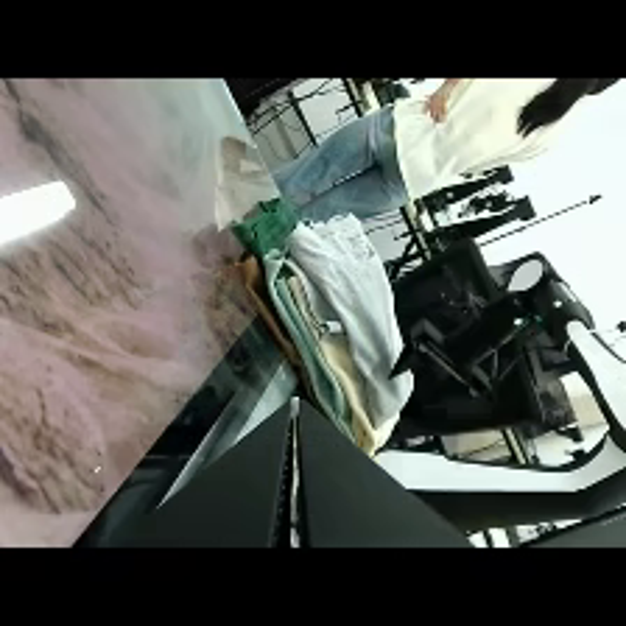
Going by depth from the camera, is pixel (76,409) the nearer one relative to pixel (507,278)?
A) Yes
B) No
A) Yes
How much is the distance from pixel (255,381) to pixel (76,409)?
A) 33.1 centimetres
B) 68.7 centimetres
A) 33.1 centimetres
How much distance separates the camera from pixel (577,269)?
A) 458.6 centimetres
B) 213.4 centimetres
A) 458.6 centimetres
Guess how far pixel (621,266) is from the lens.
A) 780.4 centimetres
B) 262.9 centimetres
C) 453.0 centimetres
C) 453.0 centimetres
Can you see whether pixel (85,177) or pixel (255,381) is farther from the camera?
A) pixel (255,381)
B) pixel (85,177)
A) pixel (255,381)
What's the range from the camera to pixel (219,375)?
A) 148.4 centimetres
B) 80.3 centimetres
B) 80.3 centimetres
